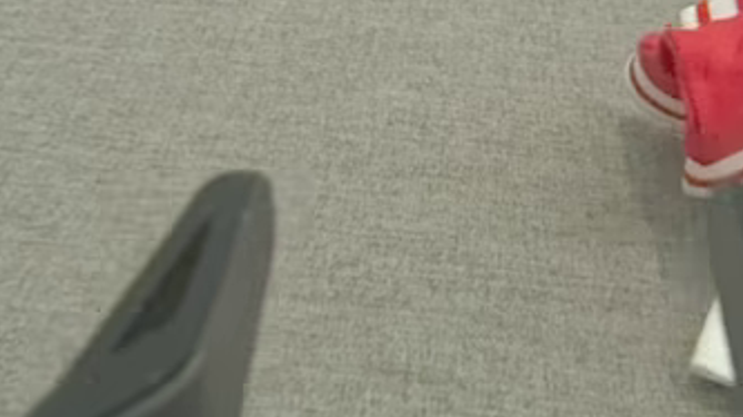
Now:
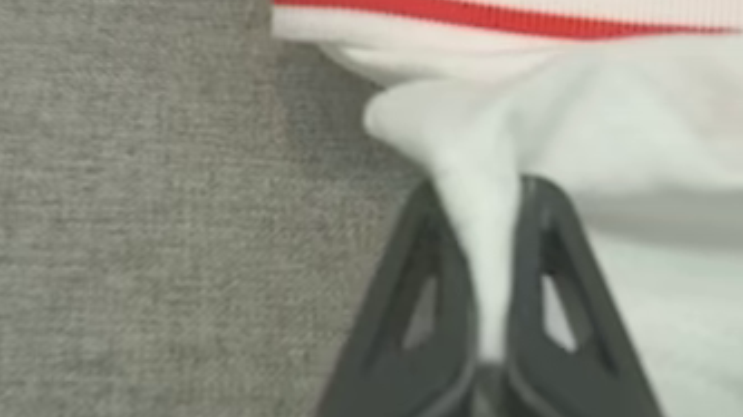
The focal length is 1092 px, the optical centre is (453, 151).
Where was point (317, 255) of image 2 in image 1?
out of view
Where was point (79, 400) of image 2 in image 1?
out of view
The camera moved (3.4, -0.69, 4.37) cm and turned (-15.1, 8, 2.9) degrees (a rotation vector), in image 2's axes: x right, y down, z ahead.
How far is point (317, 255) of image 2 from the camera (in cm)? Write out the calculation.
In image 1: out of view, so can't triangulate
Depth ≈ 15.4 cm
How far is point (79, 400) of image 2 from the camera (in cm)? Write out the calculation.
In image 1: out of view, so can't triangulate
Depth ≈ 13.8 cm
